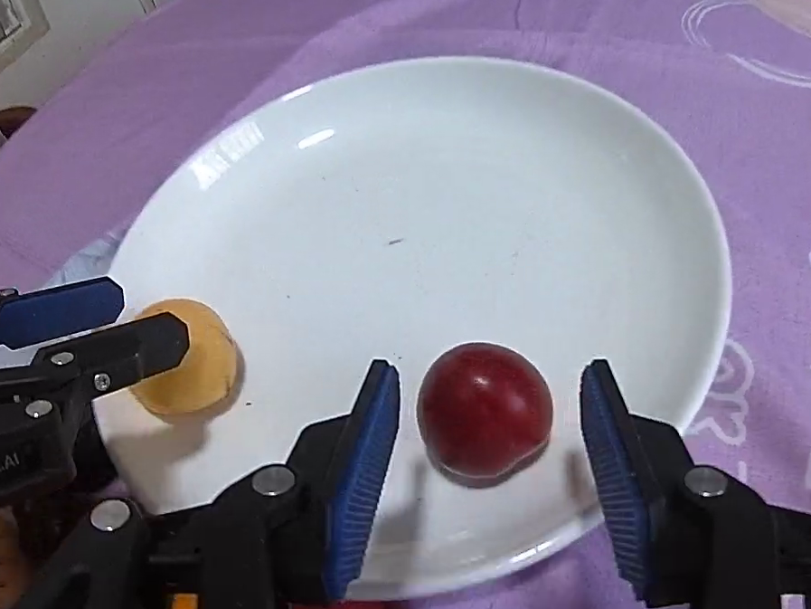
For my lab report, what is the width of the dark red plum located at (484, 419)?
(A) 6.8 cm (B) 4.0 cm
B
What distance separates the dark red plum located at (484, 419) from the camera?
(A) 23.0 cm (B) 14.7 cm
B
